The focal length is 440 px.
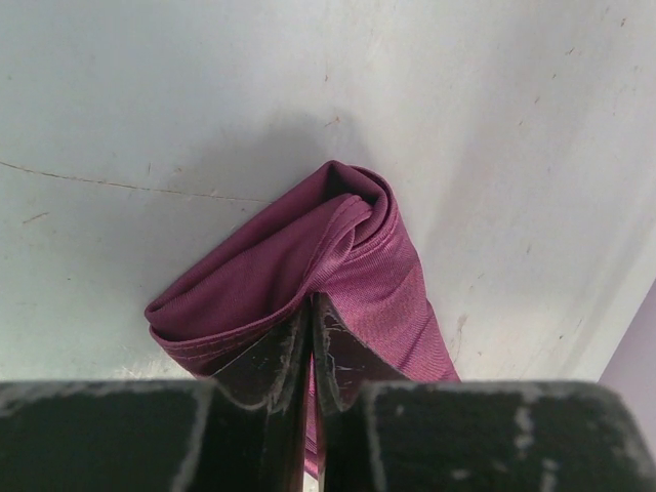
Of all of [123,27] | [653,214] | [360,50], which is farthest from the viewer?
[653,214]

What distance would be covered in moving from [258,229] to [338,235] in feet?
0.080

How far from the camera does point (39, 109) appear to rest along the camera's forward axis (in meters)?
0.084

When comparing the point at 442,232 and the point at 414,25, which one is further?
the point at 442,232

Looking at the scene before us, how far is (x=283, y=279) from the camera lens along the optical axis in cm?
13.1

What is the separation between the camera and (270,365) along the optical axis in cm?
8.3

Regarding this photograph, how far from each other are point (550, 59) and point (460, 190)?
0.078m

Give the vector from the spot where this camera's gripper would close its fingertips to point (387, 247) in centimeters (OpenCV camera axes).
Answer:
(2.9, -1.8, 1.4)

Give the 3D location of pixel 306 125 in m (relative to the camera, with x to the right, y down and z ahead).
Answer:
(-0.006, -0.035, 0.130)

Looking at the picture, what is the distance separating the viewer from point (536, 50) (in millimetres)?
199

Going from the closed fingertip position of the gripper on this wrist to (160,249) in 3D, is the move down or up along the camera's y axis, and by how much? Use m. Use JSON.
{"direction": "up", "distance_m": 0.017}

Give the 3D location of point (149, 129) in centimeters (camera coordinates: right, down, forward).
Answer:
(-4.1, -2.7, 9.9)

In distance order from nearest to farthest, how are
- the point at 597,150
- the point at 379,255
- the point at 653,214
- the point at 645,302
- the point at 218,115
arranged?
1. the point at 218,115
2. the point at 379,255
3. the point at 597,150
4. the point at 653,214
5. the point at 645,302

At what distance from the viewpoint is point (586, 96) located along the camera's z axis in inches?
10.02

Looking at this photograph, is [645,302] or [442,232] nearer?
[442,232]

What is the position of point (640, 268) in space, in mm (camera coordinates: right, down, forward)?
(397, 28, 572)

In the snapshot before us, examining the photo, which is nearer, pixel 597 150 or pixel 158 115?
pixel 158 115

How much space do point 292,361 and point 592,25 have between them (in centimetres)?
23.8

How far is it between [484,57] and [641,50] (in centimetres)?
17.9

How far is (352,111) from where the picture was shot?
0.457ft

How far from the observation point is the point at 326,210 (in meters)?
0.135

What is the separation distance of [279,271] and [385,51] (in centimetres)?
7.6

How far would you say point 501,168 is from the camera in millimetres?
221

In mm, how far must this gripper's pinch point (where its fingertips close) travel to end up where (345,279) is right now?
16

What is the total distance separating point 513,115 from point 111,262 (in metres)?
0.184

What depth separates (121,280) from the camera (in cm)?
10.9

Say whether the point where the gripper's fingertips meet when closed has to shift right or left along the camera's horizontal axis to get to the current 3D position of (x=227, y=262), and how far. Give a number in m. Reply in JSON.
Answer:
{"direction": "left", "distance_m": 0.021}
